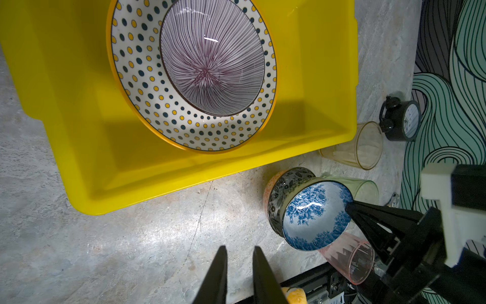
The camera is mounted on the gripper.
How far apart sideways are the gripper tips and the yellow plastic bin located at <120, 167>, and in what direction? Left by 15.2 cm.
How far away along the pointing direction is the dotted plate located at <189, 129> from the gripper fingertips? Around 15.1 cm.
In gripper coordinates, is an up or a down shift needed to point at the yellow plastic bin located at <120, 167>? Down.
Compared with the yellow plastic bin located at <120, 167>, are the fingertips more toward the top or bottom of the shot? Bottom.
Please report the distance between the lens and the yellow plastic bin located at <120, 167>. Around 22.2 cm.
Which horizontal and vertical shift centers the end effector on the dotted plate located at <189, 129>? Left by 6.1 cm, then up by 1.8 cm.
